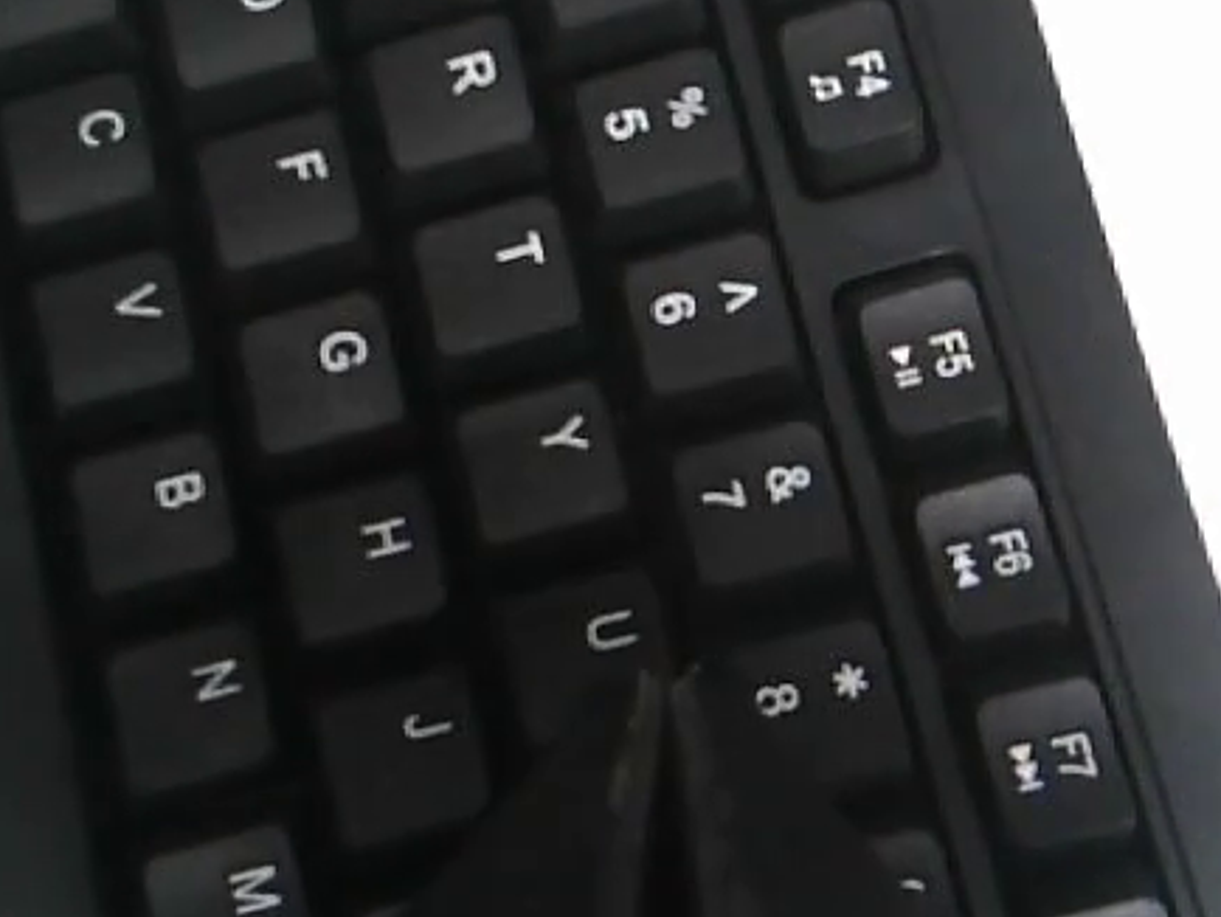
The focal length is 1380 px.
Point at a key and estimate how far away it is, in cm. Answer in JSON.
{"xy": [189, 693], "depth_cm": 13.1}
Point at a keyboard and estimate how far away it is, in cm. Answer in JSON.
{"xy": [409, 293], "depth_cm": 13.7}
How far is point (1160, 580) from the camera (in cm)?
12.8
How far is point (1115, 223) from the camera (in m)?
0.151
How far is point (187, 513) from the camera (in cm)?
13.4
